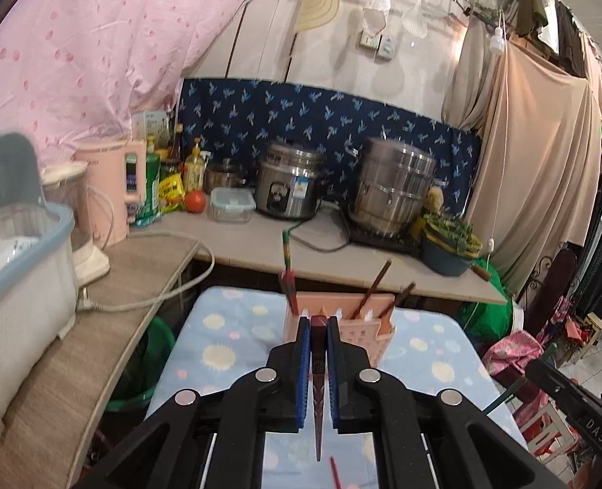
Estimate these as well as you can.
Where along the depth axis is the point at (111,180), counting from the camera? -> Around 48.2 centimetres
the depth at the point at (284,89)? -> Around 98.1 centimetres
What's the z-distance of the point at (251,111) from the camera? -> Around 103.2 centimetres
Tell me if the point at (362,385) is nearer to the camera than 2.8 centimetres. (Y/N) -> N
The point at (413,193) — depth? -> Around 80.6 centimetres
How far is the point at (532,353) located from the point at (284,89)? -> Around 162.3 centimetres
